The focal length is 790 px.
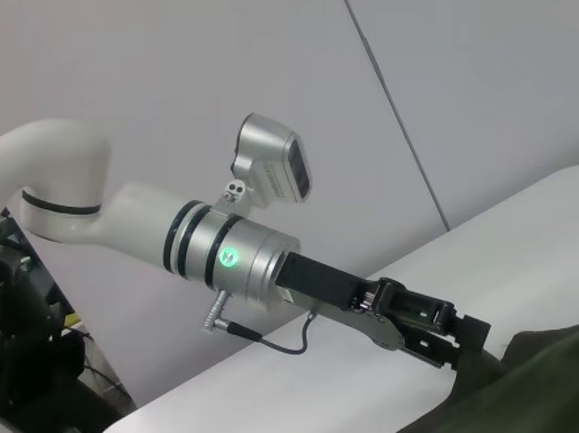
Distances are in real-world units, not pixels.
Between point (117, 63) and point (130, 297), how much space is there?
9.19 inches

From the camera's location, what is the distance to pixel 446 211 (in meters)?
0.871

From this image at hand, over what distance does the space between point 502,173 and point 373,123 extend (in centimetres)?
16.4

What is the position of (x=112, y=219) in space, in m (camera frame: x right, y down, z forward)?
(-0.126, 0.002, 0.579)

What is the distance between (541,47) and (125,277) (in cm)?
49.8

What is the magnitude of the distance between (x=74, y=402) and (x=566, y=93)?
126.0 centimetres

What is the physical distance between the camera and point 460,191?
0.869 m

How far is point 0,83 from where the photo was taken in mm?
737

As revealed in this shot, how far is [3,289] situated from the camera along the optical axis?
1514mm

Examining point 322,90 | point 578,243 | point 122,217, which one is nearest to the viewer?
point 122,217

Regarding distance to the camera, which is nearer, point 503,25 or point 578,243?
point 578,243

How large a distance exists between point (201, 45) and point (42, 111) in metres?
0.157

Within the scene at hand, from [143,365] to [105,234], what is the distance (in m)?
0.298

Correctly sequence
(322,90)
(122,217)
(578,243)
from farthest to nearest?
(322,90) → (578,243) → (122,217)

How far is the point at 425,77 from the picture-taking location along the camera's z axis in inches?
32.44

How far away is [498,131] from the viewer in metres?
0.858

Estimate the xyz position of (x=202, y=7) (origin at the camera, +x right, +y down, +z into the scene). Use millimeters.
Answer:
(-80, -194, 753)

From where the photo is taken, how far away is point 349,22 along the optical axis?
789 millimetres

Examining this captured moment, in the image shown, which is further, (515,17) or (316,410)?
(515,17)

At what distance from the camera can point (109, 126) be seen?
0.766 metres

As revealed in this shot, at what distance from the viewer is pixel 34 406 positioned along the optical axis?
1655 mm

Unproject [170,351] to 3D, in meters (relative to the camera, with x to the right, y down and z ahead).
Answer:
(-0.124, 0.142, 0.843)

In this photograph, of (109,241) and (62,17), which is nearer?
(109,241)
